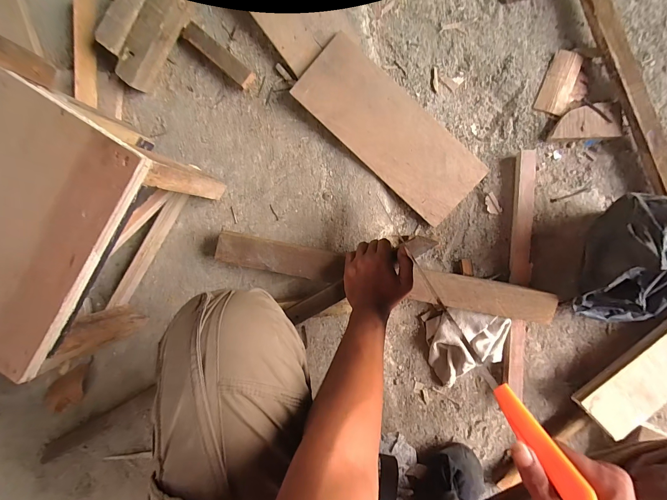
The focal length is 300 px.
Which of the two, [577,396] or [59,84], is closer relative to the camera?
[577,396]

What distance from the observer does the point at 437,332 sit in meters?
0.524

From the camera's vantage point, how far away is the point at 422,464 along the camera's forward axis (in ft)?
1.784

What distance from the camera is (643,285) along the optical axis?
44.2 cm

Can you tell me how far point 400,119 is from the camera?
50.9 cm

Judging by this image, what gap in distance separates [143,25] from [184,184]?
12.08 inches

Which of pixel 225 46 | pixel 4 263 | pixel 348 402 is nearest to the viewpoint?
pixel 348 402

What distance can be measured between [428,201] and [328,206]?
0.175 meters

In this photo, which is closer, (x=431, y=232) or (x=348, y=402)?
(x=348, y=402)

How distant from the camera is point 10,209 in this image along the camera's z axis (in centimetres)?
48.8

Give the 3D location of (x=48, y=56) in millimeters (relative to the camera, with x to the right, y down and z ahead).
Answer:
(-528, -359, 562)

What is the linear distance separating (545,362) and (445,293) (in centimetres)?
22.9

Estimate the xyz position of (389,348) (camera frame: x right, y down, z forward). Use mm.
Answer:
(102, 179, 549)

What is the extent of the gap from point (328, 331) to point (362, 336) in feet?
0.621

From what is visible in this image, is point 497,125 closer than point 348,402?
No

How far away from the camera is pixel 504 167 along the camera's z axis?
0.524 m

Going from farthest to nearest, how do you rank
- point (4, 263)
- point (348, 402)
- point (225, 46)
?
1. point (225, 46)
2. point (4, 263)
3. point (348, 402)

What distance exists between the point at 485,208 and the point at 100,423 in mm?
849

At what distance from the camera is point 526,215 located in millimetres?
503

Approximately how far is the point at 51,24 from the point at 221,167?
43.5 cm

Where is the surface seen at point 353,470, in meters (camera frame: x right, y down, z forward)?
(0.015, 0.162, 0.222)

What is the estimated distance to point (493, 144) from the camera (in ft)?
1.741

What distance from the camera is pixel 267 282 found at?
556mm
